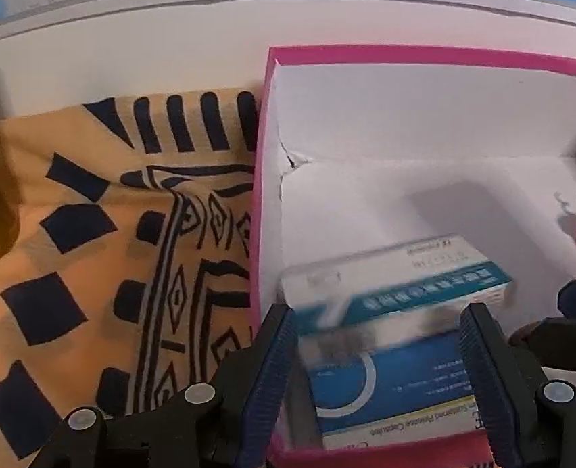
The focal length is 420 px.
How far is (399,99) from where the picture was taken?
28.1 cm

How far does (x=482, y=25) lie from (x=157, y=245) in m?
0.304

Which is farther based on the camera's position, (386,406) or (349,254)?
(349,254)

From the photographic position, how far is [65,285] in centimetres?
27.7

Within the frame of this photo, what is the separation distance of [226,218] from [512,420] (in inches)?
10.24

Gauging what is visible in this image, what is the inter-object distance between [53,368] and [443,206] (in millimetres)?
297

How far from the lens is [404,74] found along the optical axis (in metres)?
0.265

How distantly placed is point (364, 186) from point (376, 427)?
7.35 inches

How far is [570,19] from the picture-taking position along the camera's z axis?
0.256m

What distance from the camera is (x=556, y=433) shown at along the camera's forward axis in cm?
6.0

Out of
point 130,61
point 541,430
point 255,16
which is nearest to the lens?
point 541,430

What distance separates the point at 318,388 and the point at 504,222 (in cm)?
19.1

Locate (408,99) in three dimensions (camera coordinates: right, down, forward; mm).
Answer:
(85, -97, 282)

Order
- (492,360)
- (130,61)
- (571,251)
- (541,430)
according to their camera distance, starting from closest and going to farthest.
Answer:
1. (541,430)
2. (492,360)
3. (571,251)
4. (130,61)

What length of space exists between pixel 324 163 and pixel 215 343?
165mm

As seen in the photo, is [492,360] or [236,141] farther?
[236,141]

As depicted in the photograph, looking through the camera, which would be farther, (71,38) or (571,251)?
(71,38)

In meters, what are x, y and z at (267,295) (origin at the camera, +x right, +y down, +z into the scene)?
(-0.009, 0.024, 0.166)

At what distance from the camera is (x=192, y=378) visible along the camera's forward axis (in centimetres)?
22.7

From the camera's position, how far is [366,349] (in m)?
0.202

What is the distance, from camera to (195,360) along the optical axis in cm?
23.4

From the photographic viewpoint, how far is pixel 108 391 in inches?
8.80

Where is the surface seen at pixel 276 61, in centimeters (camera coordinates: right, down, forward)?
(-1.1, -11.3, 26.0)
